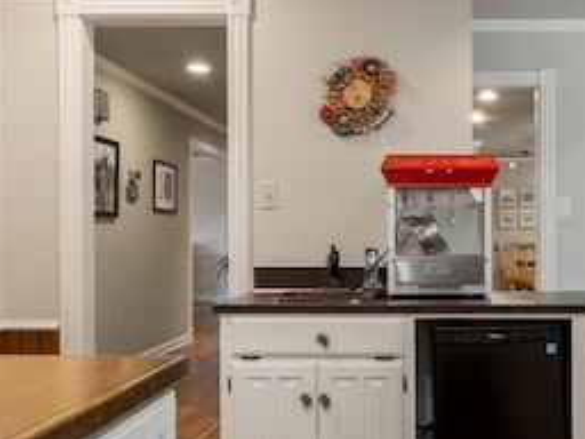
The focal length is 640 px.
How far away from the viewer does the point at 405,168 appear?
2310 millimetres

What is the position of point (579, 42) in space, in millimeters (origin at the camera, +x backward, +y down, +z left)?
(-3900, -1158, -1865)

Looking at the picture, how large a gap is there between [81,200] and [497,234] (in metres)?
7.14

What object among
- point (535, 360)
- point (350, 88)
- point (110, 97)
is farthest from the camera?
point (110, 97)

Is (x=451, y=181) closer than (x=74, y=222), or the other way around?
(x=451, y=181)

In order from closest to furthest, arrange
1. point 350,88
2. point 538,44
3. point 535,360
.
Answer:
1. point 535,360
2. point 350,88
3. point 538,44

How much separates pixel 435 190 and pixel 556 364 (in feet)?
2.57

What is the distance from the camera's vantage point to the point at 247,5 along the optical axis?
2.92 metres

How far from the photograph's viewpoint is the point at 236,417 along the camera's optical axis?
2329 millimetres

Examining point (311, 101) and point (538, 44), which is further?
point (538, 44)

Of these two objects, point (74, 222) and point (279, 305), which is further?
point (74, 222)

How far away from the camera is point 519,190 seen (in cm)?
940

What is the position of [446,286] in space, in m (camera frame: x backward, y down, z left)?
(-2.34, 0.25, -0.59)

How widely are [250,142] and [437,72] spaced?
2.86ft

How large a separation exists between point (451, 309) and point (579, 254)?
7.07ft

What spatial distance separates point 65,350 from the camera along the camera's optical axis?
120 inches

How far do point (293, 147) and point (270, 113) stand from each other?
0.58 feet

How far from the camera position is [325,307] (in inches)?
88.7

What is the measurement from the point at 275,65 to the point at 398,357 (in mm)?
1416

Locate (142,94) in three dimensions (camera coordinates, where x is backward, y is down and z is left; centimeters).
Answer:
(-608, -108, 122)

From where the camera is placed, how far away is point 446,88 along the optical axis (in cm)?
275

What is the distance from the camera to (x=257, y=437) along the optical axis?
231cm

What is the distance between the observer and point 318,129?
286cm
